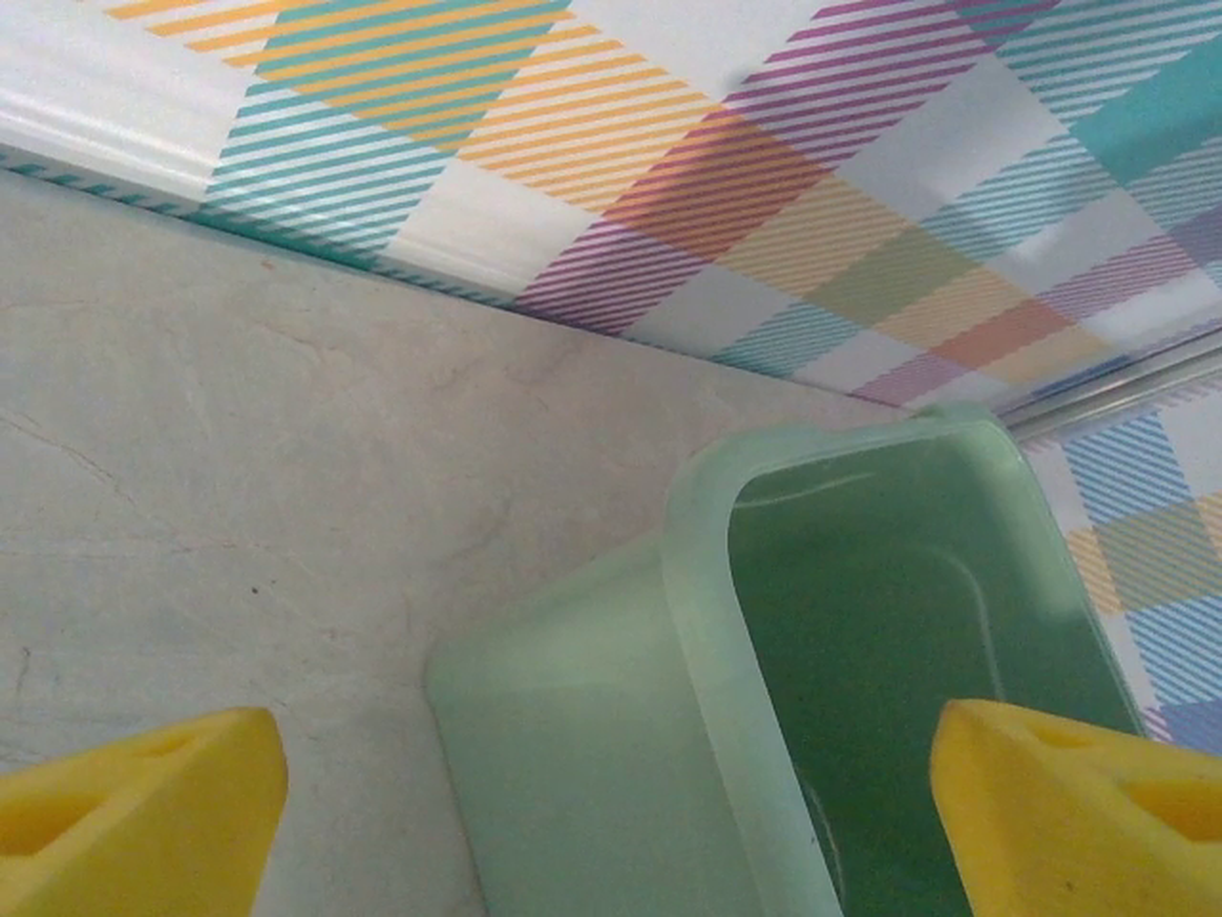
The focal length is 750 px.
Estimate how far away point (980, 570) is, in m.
0.36
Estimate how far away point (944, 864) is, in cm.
37.8
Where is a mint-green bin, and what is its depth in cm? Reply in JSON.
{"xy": [642, 679], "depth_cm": 21.2}
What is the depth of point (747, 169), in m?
0.38
